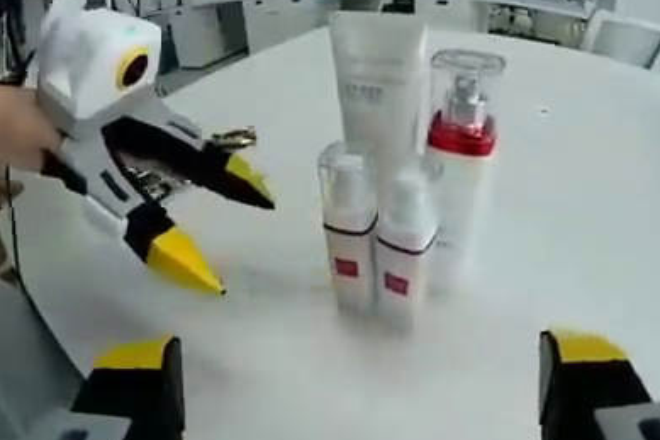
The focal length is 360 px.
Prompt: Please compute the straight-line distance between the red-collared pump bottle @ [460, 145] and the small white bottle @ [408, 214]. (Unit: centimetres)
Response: 4.8 centimetres

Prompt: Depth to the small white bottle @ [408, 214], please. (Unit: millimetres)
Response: 177 millimetres

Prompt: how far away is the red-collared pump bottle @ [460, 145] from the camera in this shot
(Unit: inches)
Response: 7.4 inches

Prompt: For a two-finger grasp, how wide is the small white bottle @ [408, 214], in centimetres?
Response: 2.9 centimetres

